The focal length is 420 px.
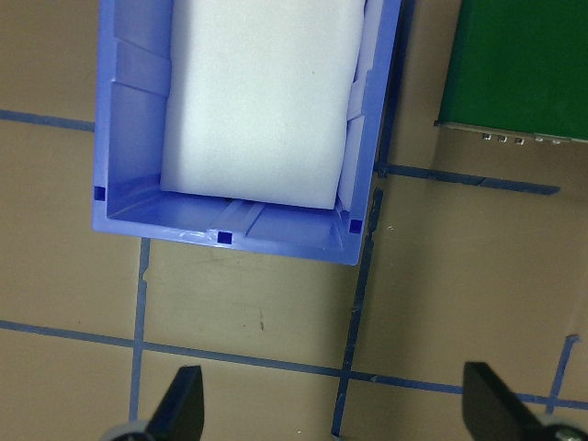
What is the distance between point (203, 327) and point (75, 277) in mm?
153

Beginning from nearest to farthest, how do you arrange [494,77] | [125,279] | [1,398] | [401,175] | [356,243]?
[356,243] → [494,77] → [401,175] → [125,279] → [1,398]

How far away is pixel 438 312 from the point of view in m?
0.47

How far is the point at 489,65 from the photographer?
0.35 meters

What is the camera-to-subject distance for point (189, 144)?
407 millimetres

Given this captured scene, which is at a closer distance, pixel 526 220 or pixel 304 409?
pixel 526 220

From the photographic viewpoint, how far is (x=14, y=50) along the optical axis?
42.8 cm

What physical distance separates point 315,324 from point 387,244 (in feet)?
0.39

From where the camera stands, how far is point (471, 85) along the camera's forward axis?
13.82 inches

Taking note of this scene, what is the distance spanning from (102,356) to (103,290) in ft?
0.27

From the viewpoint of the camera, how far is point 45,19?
421mm

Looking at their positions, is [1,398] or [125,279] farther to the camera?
[1,398]

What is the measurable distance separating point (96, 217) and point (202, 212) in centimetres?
8.6

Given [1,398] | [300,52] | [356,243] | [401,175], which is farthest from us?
[1,398]

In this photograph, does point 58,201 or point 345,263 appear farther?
point 58,201

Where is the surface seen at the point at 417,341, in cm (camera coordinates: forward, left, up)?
(47.3, -13.3, -13.4)

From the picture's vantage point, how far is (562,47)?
34.2 cm

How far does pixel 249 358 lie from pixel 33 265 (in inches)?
10.38

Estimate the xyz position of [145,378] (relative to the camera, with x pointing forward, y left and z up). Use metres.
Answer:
(0.496, 0.178, -0.184)

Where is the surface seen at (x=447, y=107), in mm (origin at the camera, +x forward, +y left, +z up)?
(359, -127, 96)

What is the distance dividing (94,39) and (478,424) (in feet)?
1.51

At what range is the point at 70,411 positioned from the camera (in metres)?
0.51

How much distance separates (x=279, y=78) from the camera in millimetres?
394
